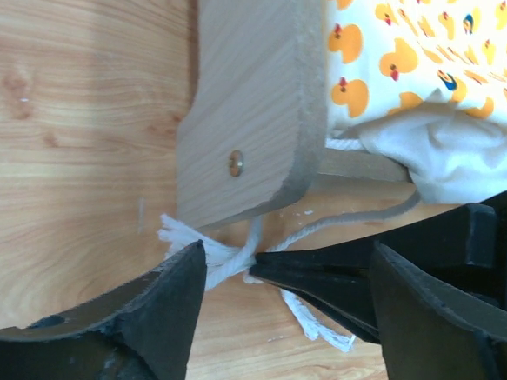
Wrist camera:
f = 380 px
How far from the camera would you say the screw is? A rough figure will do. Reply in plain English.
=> The screw lies at roughly 171mm from the camera.
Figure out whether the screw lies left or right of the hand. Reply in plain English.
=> To reach the screw, the hand has to go left.
